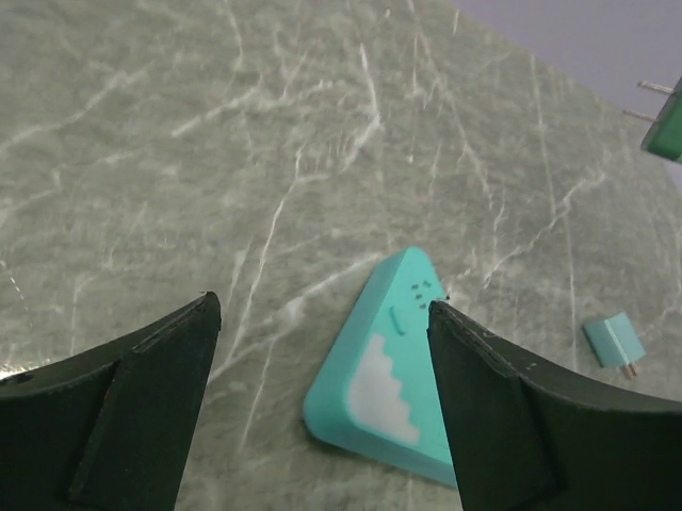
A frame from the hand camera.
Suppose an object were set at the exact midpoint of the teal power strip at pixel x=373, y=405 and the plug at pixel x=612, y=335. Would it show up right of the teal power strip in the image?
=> yes
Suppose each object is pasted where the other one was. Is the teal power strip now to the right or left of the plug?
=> right
